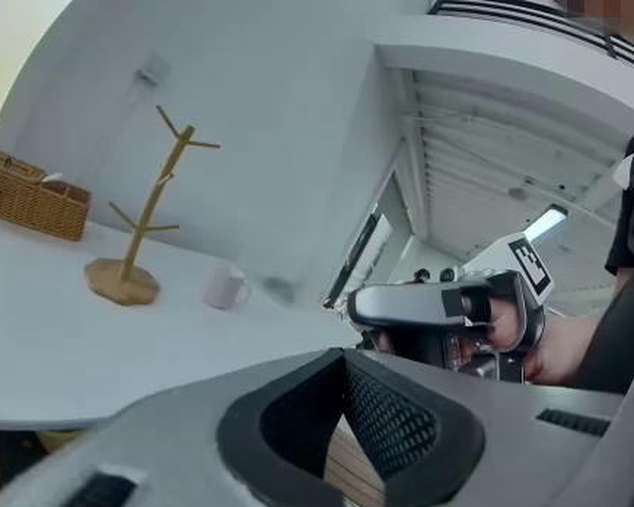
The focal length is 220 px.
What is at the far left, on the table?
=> It is a brown woven basket.
The surface at 464,137 closer than the surface at 470,92?
=> no
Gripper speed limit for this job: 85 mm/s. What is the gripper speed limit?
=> 85 mm/s
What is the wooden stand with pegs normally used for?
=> Hanging mugs
If I'm looking through this camera, how far away is the mug tree at 139,228? Answer in metres.
=> 0.37
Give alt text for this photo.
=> A tilted gripper-camera view of a white table with household items, and a person's hand holding a device on the right.
need distance the surface at 363,114 to the mug tree at 139,228
Answer in metres.
=> 1.58
